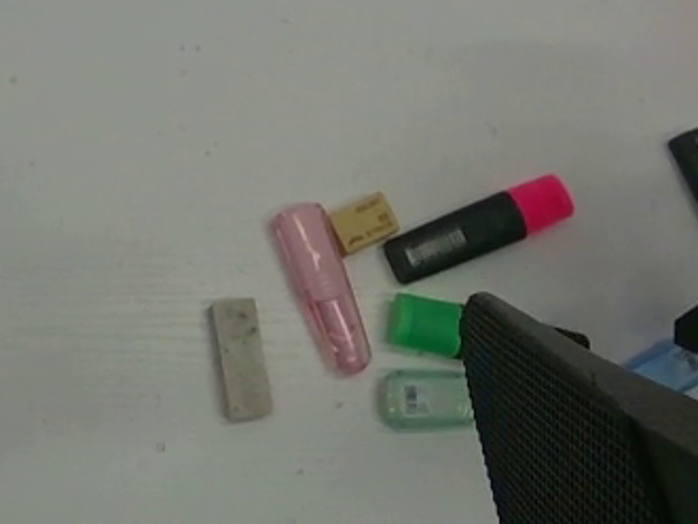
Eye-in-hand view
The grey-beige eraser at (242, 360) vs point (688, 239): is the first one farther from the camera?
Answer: no
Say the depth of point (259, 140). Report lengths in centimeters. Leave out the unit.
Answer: 41.7
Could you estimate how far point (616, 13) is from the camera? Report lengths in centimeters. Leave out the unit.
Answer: 51.4
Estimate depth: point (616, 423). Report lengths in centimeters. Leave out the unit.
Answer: 9.5
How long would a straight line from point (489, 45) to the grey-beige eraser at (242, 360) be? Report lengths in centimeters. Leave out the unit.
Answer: 23.5
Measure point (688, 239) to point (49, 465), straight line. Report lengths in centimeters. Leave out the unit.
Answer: 36.2
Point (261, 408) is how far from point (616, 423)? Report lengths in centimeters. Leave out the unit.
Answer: 29.5
